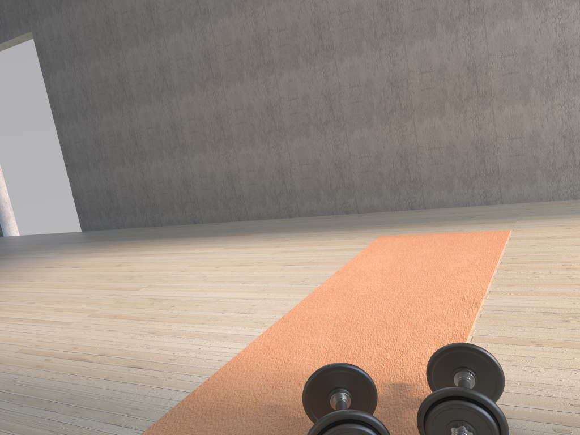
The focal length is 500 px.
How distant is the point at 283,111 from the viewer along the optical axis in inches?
152

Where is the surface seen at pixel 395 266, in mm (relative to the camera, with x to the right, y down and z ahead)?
(494, 230, 2362)

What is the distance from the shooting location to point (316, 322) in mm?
1871

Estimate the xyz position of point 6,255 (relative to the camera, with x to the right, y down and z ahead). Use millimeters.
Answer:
(-2605, 351, 4616)

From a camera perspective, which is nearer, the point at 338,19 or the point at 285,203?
the point at 338,19

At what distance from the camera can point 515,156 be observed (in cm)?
315

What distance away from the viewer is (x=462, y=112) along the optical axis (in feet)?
10.6

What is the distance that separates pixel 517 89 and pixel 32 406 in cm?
298

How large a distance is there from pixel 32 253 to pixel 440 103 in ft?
12.0

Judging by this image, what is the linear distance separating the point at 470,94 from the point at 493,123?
0.23 metres

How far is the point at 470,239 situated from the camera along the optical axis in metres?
2.59

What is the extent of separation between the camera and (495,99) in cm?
312

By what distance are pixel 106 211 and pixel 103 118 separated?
0.93m

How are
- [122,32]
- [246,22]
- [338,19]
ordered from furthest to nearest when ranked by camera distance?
[122,32] > [246,22] > [338,19]

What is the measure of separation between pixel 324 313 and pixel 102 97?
12.1ft

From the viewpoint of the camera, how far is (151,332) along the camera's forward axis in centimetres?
206

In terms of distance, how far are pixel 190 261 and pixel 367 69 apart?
69.5 inches

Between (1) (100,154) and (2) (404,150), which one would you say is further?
(1) (100,154)

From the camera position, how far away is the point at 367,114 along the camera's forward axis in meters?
3.54

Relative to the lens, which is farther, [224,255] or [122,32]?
[122,32]

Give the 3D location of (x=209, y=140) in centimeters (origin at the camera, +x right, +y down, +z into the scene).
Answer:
(-68, -65, 425)

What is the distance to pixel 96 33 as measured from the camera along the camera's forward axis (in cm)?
457

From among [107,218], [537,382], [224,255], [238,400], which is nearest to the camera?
[537,382]
